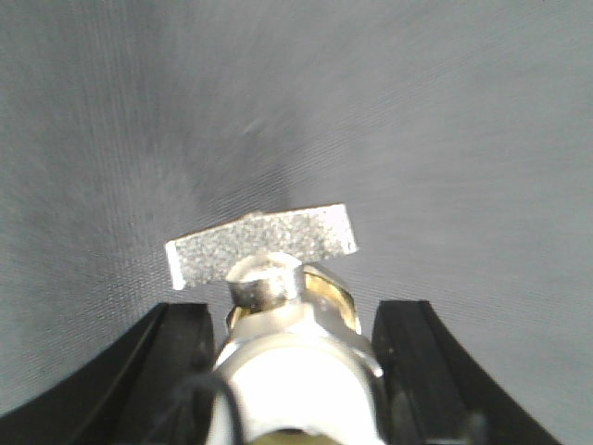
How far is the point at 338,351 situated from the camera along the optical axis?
89mm

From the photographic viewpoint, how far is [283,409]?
87 millimetres

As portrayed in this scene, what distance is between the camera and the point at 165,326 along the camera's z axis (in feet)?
0.323

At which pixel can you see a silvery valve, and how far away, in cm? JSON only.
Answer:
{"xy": [296, 372], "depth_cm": 8.7}

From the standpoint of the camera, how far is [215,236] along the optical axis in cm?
11.1

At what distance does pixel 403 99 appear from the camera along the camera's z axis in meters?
0.198

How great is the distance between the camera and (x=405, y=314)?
98 mm

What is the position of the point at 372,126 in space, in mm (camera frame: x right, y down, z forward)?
(37, -33, 198)

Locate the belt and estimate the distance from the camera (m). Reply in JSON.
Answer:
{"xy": [445, 139], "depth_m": 0.200}

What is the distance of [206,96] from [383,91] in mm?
76

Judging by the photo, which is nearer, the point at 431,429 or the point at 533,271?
the point at 431,429

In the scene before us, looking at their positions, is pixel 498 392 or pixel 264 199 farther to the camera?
pixel 264 199

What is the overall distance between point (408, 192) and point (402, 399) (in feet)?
0.435

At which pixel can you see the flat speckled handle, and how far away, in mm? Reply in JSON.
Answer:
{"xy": [264, 243], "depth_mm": 108}

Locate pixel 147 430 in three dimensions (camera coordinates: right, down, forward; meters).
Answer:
(-0.021, 0.035, 0.071)

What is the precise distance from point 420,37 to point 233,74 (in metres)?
0.081

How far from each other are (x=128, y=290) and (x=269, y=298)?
0.118 meters

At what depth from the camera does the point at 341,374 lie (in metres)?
0.087

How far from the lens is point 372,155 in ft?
0.654
